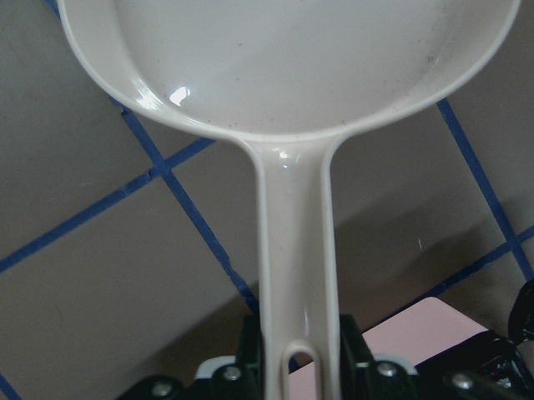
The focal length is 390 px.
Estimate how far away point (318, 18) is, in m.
0.213
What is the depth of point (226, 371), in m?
0.114
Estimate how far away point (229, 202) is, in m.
0.341
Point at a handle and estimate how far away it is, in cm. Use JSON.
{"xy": [299, 312], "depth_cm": 14.8}
